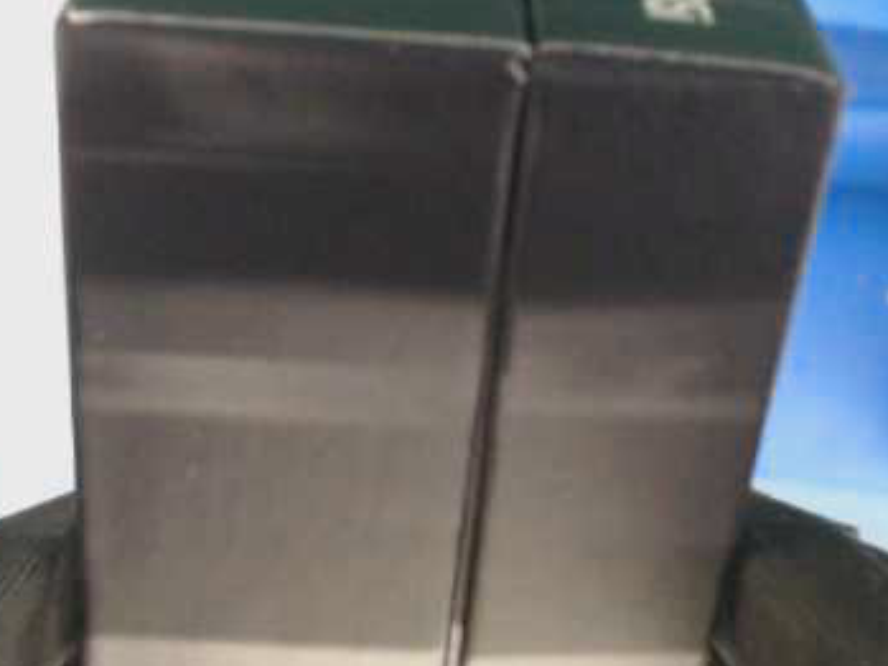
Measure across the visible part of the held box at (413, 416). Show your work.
True span ≈ 4.8 cm
Opposite edges: (75, 416), (762, 416)
Span in the image = 762 - 75 = 687 px
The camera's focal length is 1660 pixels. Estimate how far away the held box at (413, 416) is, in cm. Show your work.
Depth = focal length × true span / span in the image = 1660 × 4.8 / 687 = 11.6 cm
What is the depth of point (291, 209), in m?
0.105
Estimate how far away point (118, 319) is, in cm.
10.9
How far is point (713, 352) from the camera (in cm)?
11.3
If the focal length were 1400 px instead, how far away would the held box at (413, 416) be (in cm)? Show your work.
Depth = focal length × true span / span in the image = 1400 × 4.8 / 687 = 9.8 cm
